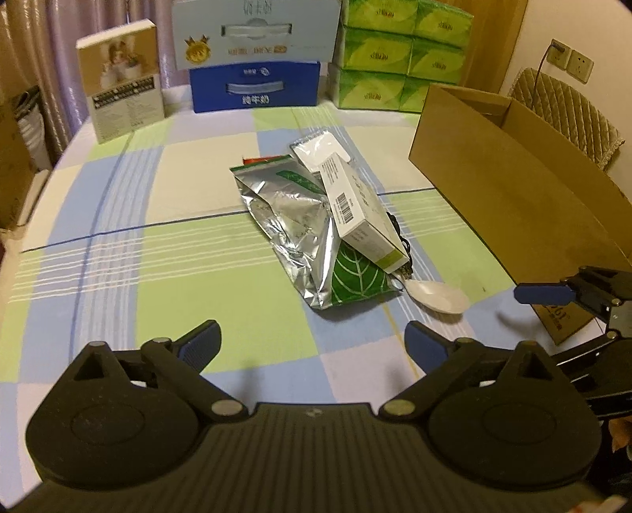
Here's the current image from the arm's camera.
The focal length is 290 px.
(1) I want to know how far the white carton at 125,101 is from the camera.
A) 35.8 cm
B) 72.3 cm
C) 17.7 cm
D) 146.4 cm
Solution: A
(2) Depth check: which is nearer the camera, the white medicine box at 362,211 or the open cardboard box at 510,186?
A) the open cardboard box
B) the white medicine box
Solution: B
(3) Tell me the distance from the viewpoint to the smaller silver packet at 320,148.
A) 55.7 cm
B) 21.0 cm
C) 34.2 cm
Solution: C
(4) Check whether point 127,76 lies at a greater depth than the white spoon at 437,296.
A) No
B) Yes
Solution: B
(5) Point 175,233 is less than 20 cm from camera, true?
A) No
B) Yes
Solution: A
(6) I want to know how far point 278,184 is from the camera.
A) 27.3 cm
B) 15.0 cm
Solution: A
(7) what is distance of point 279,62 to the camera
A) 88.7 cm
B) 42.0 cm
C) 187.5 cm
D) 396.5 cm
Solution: B
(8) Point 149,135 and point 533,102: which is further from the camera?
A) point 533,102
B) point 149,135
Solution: A
